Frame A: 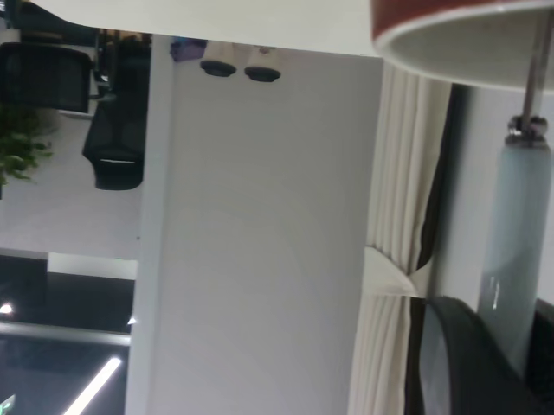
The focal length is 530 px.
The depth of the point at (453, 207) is one hundred nine centimetres.
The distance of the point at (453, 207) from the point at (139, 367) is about eighty-nine centimetres.
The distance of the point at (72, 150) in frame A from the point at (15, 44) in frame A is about one hundred thirty-seven centimetres.
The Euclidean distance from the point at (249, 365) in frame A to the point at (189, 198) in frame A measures forty-six centimetres.
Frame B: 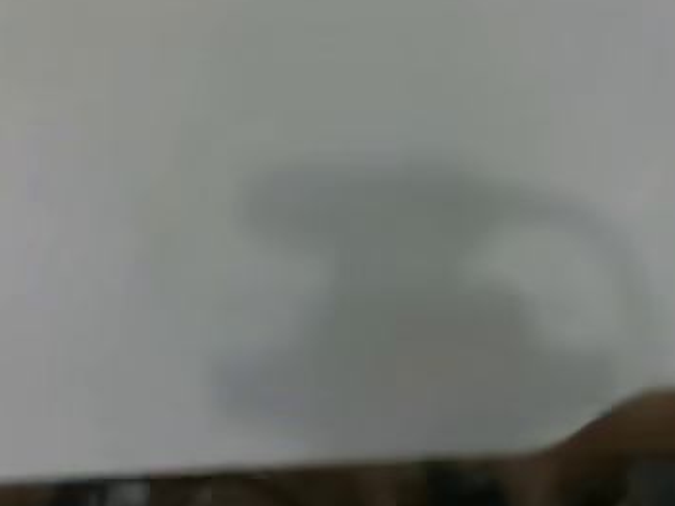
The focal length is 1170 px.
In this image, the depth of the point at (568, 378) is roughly fifty centimetres.
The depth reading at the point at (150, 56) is fifty-one centimetres.
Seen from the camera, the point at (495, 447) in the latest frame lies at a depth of fifty centimetres.
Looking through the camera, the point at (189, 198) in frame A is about one hundred thirty-six centimetres away.
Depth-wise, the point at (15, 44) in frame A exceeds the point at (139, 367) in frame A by one hundred twenty-seven centimetres.
